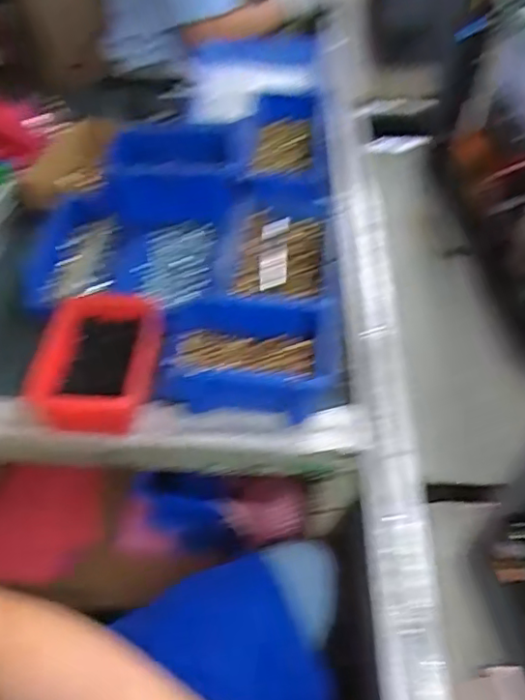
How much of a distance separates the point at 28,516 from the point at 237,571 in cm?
45.8

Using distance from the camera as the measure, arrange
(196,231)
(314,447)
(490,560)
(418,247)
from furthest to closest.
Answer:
(418,247)
(196,231)
(314,447)
(490,560)

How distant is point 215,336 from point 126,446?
0.142 metres

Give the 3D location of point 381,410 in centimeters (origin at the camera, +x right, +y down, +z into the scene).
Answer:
(12.2, 6.2, 61.7)

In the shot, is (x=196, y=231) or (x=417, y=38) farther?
(x=417, y=38)

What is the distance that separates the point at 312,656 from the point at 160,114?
0.784 m

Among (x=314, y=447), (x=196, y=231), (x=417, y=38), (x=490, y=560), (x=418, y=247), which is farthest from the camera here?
(x=417, y=38)

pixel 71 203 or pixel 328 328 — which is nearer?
pixel 328 328

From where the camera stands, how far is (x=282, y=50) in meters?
1.078

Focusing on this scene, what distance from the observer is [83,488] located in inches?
36.11

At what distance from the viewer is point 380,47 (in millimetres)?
1228

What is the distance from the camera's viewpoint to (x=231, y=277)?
0.652 m

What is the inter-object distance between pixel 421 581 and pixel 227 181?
437 millimetres

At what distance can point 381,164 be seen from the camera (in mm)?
975

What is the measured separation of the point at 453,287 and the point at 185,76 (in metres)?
0.528

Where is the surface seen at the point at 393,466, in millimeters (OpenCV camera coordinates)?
(125, 111, 571)

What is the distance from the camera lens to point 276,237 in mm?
704

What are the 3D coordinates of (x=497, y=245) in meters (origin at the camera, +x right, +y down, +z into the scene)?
(0.277, -0.124, 0.714)

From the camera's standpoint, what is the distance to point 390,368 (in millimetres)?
639

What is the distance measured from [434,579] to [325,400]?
0.188 m

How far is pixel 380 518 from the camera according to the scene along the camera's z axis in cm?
54.3

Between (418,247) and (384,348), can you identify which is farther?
(418,247)

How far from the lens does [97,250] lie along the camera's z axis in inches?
27.18
